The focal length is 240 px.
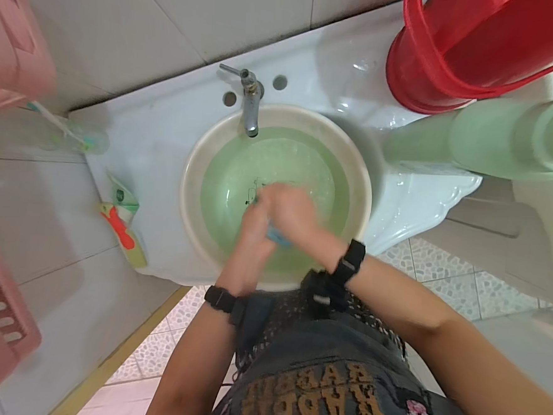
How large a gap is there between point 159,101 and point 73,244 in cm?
32.7

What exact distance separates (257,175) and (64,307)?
17.04 inches

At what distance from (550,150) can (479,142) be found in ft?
0.168

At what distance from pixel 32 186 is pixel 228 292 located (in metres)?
0.366

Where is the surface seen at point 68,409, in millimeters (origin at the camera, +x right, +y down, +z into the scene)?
(-348, 337, 396)

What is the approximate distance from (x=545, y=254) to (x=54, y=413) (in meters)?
0.895

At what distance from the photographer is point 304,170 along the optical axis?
52.2 cm

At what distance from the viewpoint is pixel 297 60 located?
1.462 feet

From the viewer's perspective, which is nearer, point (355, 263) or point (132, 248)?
point (355, 263)

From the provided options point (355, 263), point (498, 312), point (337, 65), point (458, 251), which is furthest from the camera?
point (498, 312)

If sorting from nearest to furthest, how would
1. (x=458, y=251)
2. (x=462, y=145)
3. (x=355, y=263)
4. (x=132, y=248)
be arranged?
(x=462, y=145), (x=355, y=263), (x=132, y=248), (x=458, y=251)

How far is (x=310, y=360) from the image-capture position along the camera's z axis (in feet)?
0.850

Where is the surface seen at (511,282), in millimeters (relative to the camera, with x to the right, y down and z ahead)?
(546, 173, 549)

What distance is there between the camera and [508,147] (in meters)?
0.218

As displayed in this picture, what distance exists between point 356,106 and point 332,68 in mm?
83

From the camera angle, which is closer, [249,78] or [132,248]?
[249,78]

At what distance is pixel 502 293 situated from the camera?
1305 millimetres

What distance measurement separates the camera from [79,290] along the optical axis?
1.481 feet

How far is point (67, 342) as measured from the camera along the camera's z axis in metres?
0.413

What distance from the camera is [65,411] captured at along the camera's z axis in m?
0.391

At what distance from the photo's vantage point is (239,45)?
1.394 ft

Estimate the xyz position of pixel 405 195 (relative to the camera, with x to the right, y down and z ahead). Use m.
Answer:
(0.258, -0.024, 0.473)
